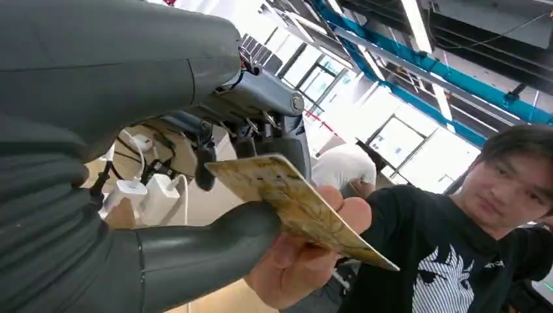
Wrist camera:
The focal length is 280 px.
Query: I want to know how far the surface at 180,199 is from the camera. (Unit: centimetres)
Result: Somewhere near 43.8 cm.
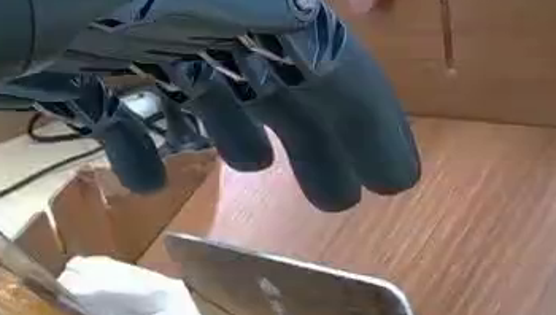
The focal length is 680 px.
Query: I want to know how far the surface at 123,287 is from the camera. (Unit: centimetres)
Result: Somewhere near 21.5 cm.
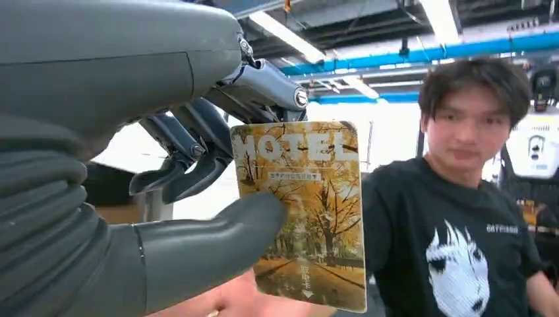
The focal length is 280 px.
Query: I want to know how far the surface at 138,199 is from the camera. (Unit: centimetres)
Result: Somewhere near 78.3 cm.
